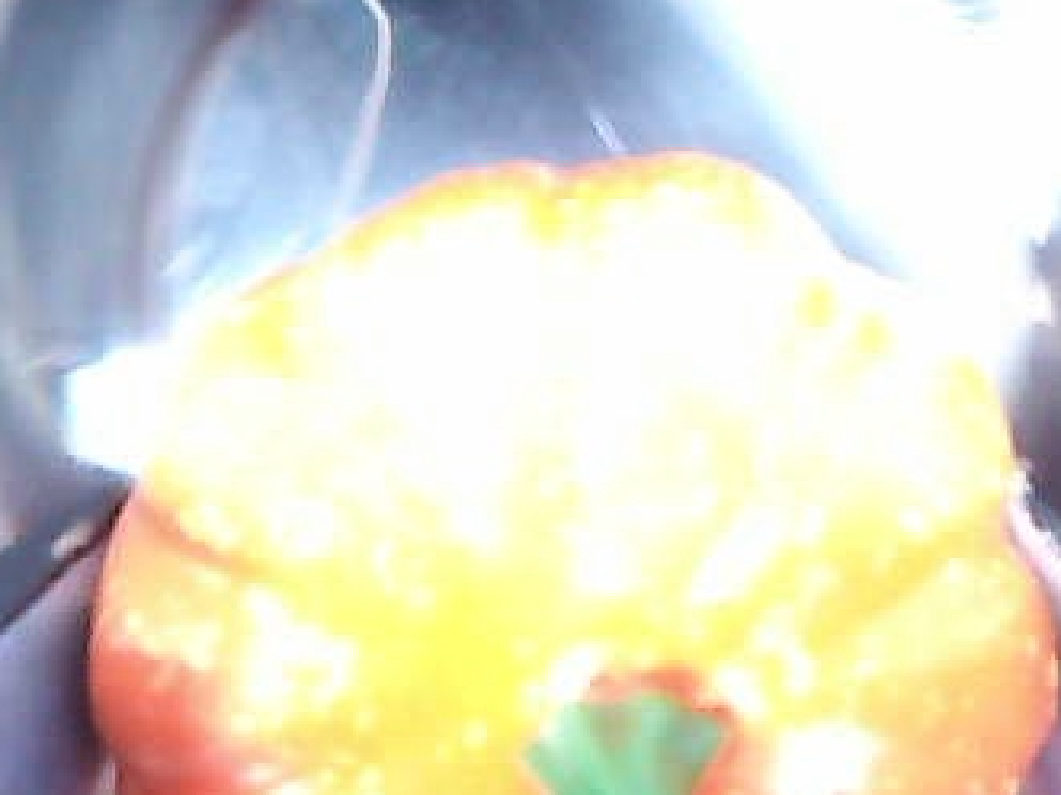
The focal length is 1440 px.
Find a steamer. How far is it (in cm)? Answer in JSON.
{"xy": [479, 24], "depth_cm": 21.2}
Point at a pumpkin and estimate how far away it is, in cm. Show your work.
Position in the image: (572, 572)
Edge pixels: (100, 586), (1033, 586)
Apparent size = 1033 - 100 = 933 px
Real size ≈ 7.0 cm
Depth = focal length × real size / apparent size = 1440 × 7.0 / 933 = 10.8 cm
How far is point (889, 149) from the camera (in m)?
0.220
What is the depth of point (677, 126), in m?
0.218
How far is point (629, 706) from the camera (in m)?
0.097
